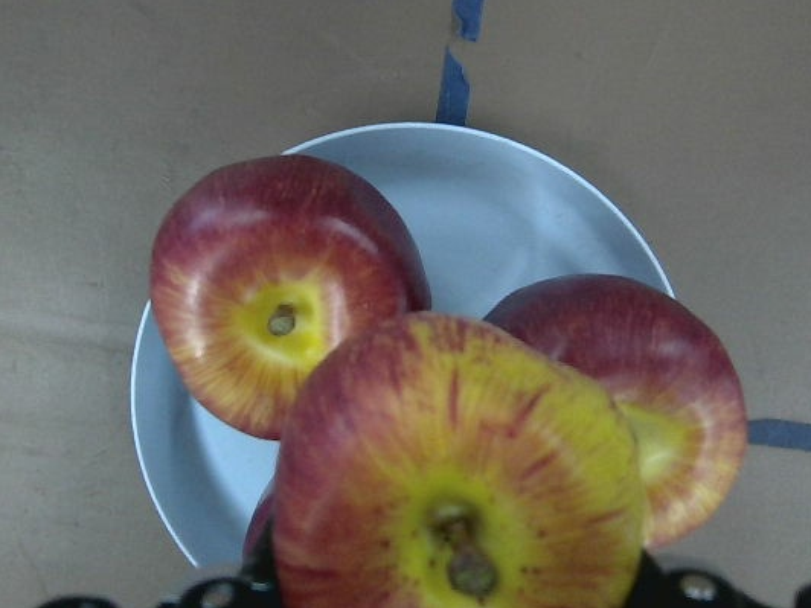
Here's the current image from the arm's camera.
Question: Please report the left/right offset of the dark red apple seen at (281,255) from the gripper. [cm]
Answer: left: 3.7 cm

Question: In the left-right direction, how far is the plate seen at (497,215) from the fingers? [cm]
Answer: right: 2.6 cm

Question: How far does the hand have to reach forward to get level with the dark red apple seen at (281,255)? [cm]
Answer: 2.0 cm

Question: How far should the fingers shift up or down, in the wrist frame, to be in line with the plate? [cm]
Answer: up: 6.6 cm

